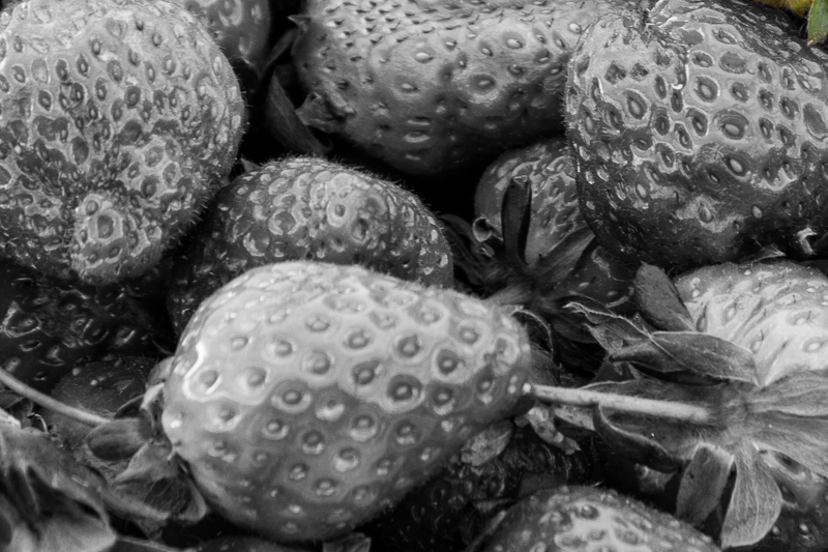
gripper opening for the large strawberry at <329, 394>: 1.1 inches
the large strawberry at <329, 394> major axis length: 1.5 inches
